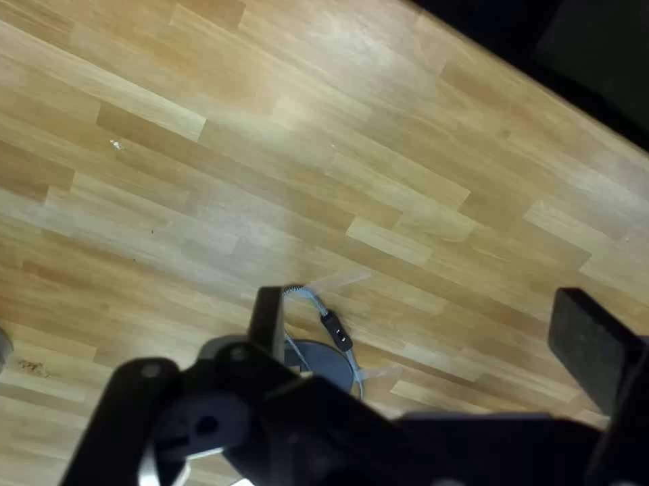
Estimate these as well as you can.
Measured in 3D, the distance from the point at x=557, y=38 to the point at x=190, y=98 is 94.6 centimetres.
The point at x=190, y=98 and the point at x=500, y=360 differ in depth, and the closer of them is the point at x=190, y=98.
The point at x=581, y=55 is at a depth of 102.1 centimetres.
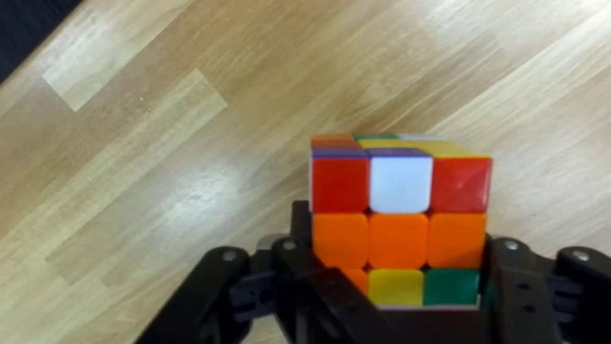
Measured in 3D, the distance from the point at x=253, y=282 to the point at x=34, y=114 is 20.2 centimetres.
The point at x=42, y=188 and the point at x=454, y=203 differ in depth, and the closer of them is the point at x=454, y=203.
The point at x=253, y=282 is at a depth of 11.3 centimetres.
